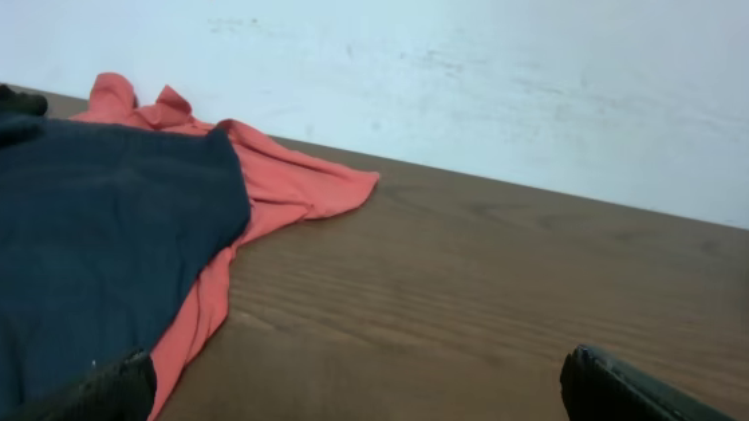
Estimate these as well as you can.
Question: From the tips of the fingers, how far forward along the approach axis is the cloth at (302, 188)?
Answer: 37.3 cm

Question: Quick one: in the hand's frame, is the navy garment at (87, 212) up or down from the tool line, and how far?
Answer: down: 6.4 cm

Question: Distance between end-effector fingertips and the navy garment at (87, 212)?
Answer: 29.8 cm

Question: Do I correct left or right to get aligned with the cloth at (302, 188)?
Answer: left

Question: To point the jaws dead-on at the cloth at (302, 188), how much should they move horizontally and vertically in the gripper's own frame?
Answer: left: 6.6 cm, down: 11.2 cm

